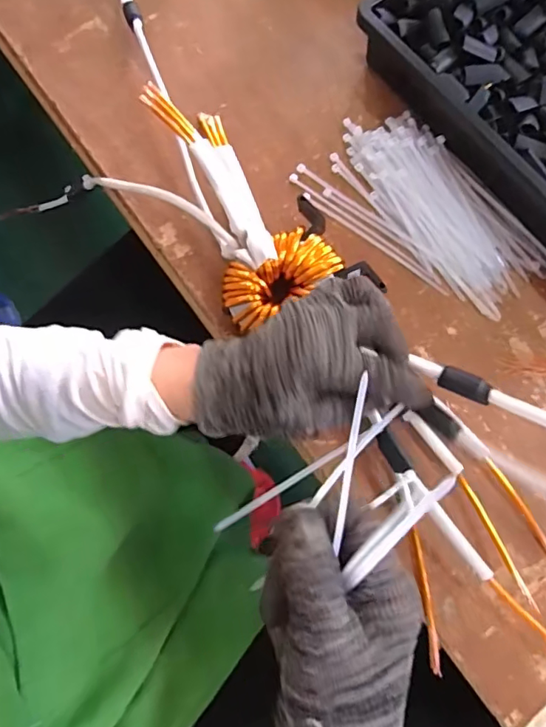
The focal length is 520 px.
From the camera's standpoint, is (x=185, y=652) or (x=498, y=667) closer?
(x=498, y=667)

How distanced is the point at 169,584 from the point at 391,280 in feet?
1.096

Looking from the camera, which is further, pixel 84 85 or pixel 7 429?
pixel 84 85

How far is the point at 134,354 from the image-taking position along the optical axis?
1.089 ft

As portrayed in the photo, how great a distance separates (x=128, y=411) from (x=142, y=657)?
9.88 inches

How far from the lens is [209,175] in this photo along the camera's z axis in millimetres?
382

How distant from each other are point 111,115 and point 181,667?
46.9 centimetres

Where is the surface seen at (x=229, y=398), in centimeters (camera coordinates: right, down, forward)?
(-2.5, 1.7, 30.9)

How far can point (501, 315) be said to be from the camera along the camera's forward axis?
414 millimetres

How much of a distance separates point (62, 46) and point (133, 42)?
6.8cm

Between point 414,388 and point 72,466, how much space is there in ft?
1.087

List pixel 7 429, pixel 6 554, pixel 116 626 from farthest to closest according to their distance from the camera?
pixel 116 626 > pixel 6 554 > pixel 7 429

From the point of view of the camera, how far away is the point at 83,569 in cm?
46.2

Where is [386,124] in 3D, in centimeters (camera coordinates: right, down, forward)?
(10.2, -21.8, 43.7)

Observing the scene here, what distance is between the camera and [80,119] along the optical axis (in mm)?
440

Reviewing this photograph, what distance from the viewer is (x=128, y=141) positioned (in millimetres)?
438

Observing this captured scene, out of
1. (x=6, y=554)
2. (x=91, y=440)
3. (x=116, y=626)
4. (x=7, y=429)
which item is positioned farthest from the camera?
(x=91, y=440)

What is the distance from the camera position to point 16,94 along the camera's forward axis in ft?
4.106

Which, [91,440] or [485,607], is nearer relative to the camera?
[485,607]

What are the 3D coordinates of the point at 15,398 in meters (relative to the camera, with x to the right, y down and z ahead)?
(-0.156, 0.018, 0.333)

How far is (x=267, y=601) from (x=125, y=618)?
26.3cm

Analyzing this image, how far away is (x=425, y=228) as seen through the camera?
422 millimetres

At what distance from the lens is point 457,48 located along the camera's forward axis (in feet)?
1.286
